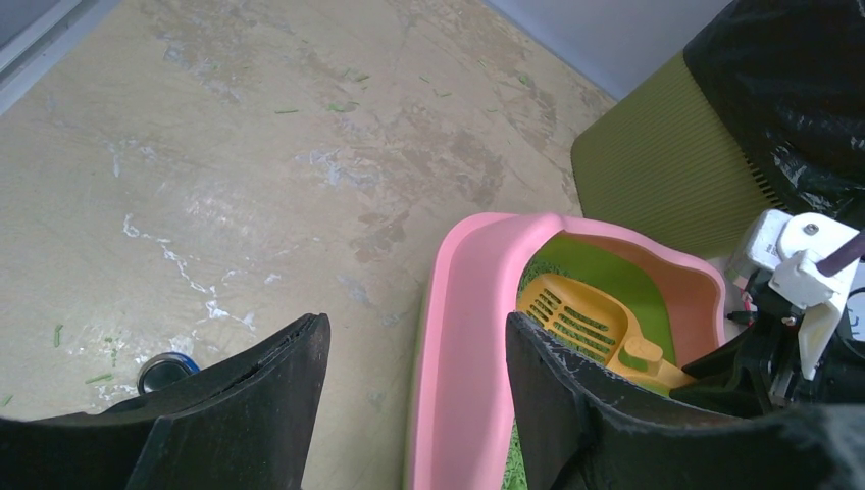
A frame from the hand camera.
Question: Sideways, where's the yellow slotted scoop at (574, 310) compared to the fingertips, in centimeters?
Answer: Right by 13.0 cm.

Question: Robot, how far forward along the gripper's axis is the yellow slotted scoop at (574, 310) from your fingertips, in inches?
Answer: 5.6 in.

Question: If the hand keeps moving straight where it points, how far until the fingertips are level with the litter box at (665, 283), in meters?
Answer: 0.168 m.

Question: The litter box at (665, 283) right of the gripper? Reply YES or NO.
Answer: YES.

